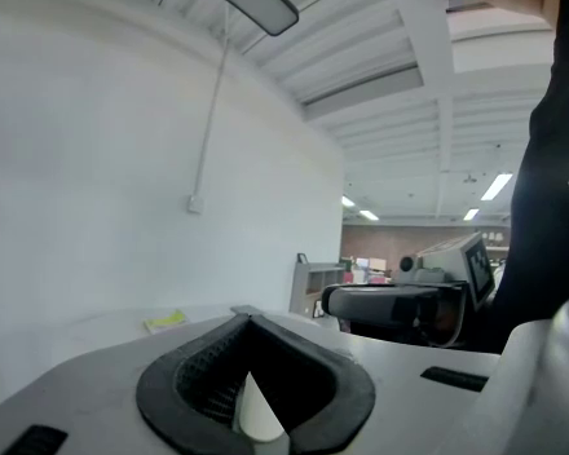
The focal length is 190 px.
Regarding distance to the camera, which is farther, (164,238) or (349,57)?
(349,57)

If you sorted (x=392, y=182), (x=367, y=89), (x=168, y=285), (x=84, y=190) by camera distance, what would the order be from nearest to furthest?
(x=84, y=190)
(x=168, y=285)
(x=367, y=89)
(x=392, y=182)

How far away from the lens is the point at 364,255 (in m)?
5.75

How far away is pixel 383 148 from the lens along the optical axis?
2.46 meters

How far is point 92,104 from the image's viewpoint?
0.49 m

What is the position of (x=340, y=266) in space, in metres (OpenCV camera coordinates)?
(0.641, 0.443, 2.222)

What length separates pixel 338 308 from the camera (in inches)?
6.47

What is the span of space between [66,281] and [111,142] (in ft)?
2.09

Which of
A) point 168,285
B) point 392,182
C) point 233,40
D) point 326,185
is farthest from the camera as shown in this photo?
point 392,182

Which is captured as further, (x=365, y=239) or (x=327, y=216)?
(x=365, y=239)

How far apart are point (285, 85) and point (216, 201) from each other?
4.152 feet

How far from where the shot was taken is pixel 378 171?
318.5cm

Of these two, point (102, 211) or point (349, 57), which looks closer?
point (102, 211)

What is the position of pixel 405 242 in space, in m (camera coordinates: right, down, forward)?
(3.537, 0.441, 5.486)

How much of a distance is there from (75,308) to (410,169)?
157.85 inches

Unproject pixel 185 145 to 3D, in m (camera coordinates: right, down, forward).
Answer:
(-0.505, -0.437, 0.882)

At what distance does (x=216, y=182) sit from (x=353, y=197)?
4.26m

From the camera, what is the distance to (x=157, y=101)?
2.397 feet

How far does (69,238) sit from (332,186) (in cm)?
232.1

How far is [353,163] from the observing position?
3.01 meters

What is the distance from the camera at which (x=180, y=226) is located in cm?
89.1

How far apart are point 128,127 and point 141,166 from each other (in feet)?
0.65

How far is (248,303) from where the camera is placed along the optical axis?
1.30 m
